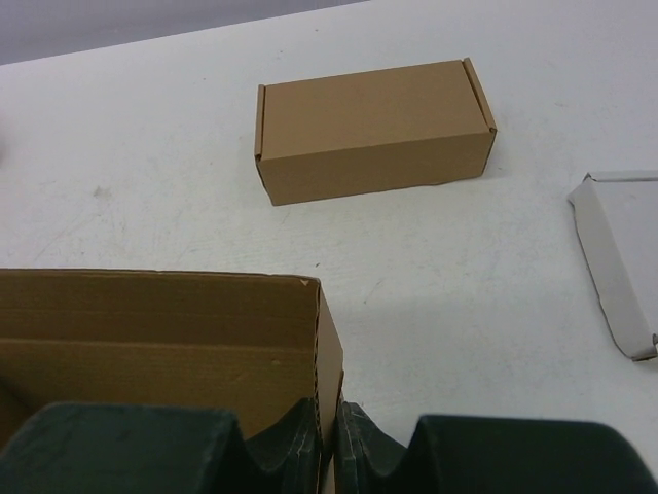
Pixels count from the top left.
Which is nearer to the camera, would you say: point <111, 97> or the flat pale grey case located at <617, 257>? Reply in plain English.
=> Should be the flat pale grey case located at <617, 257>.
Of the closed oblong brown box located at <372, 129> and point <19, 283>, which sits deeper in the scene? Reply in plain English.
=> My answer is the closed oblong brown box located at <372, 129>.
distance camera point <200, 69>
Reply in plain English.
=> It's roughly 46.4 cm from the lens.
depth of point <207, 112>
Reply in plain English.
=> Roughly 41.8 cm from the viewpoint.
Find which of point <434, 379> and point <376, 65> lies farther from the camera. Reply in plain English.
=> My answer is point <376, 65>.
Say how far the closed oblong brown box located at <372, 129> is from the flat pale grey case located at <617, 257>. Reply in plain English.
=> Straight line: 18.1 cm.
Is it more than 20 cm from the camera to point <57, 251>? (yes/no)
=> yes
